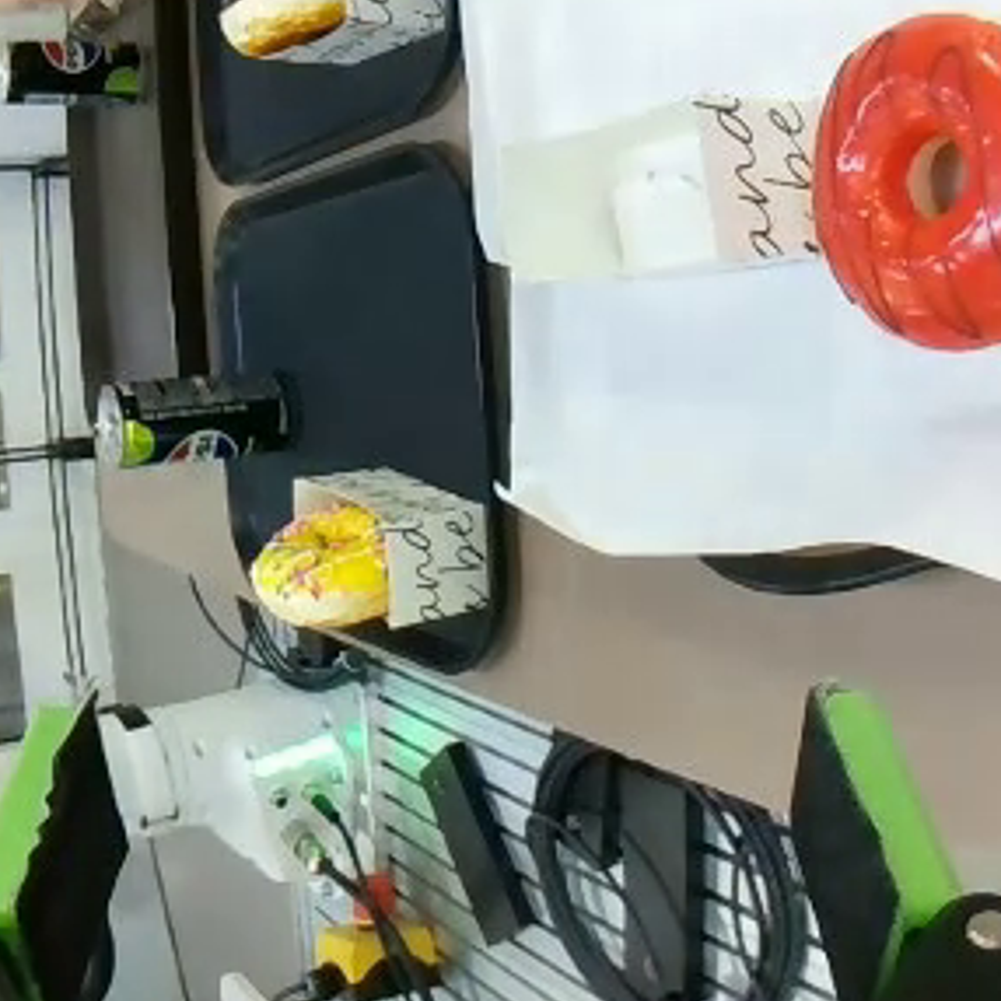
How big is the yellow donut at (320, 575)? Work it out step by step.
Actual size ≈ 5.4 cm
Edge pixels: (305, 514), (332, 623)
Size in pixels = sqrt((332 - 305)^2 + (623 - 514)^2) = 112 px
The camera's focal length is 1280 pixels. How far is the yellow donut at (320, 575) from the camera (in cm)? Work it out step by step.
Depth = focal length * actual size / size in pixels = 1280 * 5.4 / 112 = 61.7 cm
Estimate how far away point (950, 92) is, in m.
0.286
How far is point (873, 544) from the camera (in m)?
0.337
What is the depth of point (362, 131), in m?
0.639
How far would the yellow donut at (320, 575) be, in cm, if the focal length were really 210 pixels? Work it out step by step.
Depth = focal length * actual size / size in pixels = 210 * 5.4 / 112 = 10.1 cm
